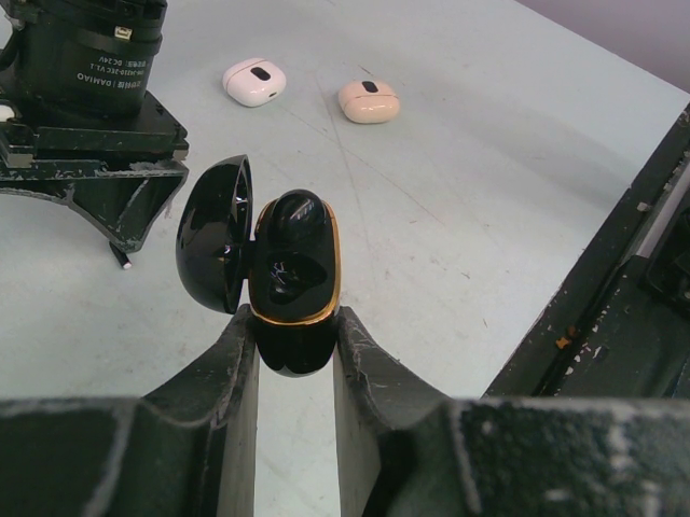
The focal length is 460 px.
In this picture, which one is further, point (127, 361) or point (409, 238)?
point (409, 238)

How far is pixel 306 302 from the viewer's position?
11.0 centimetres

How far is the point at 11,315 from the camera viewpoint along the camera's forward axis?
25.7 cm

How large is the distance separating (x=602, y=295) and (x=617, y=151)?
0.641ft

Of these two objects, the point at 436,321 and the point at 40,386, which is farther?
the point at 436,321

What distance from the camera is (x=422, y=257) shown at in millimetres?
352

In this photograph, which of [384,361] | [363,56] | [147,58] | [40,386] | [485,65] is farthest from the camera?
[485,65]

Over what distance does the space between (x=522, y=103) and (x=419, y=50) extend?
127mm

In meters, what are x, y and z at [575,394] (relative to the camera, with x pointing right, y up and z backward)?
(0.149, -0.089, -0.311)

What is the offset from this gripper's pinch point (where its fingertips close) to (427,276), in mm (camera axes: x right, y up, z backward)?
(73, 5, -194)

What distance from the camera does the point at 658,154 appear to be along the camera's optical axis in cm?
51.4

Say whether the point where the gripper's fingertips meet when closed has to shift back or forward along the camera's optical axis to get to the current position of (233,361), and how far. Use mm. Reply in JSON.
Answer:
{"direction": "back", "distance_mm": 53}

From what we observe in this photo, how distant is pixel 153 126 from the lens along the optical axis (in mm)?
223

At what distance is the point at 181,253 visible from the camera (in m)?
0.104

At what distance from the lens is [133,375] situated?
9.99 inches

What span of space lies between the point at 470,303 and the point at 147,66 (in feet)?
0.831

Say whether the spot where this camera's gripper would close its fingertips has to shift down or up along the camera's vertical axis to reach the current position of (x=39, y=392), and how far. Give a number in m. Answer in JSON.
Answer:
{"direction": "down", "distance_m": 0.055}

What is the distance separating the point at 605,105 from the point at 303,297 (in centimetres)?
55.6

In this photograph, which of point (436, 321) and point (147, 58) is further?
point (436, 321)

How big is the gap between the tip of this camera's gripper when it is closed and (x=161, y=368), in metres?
0.151

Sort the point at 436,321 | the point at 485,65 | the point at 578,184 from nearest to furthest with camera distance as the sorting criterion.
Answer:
the point at 436,321 → the point at 578,184 → the point at 485,65

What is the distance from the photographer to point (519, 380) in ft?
1.037

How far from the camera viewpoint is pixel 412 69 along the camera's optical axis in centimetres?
49.9

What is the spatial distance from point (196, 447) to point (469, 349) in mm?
285

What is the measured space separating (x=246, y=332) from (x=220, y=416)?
0.165 ft

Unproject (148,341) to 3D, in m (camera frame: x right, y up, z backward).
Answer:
(-0.117, -0.050, -0.267)

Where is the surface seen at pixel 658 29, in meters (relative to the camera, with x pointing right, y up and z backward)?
(0.398, 0.293, -0.620)
